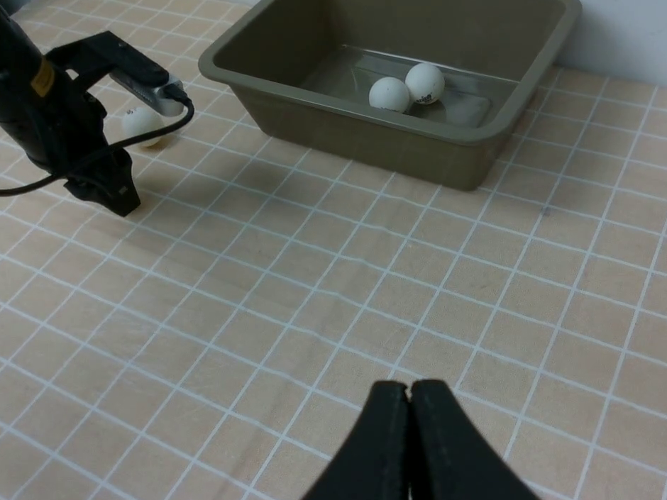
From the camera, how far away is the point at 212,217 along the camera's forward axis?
1.985 feet

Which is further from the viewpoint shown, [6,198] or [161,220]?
[6,198]

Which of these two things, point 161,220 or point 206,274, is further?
point 161,220

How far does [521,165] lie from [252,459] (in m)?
0.35

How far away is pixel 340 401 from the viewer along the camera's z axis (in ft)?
1.50

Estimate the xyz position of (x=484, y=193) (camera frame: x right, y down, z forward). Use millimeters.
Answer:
(134, -50, 566)

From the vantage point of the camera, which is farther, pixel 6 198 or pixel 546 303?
pixel 6 198

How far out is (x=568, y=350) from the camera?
45.1 centimetres

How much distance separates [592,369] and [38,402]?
408 millimetres

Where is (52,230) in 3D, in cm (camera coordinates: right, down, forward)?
(-26.1, -1.8, 62.9)

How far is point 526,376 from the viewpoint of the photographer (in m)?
0.44

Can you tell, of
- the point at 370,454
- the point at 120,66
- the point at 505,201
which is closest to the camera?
the point at 370,454

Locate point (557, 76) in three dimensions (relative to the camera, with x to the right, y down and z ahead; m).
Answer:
(0.232, -0.180, 0.656)

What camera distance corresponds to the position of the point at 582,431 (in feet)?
1.35

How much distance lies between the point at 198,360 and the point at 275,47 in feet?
1.13

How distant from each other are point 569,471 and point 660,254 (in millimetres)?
200

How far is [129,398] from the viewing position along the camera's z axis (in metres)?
0.49

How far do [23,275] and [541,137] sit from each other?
0.49 meters

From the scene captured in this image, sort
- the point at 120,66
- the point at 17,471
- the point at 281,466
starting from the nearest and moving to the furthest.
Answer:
the point at 281,466
the point at 17,471
the point at 120,66

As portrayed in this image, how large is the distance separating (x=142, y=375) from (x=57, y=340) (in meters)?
0.09

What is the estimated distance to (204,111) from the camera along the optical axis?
2.342ft

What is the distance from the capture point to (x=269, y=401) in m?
0.47

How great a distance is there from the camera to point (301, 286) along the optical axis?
533 millimetres
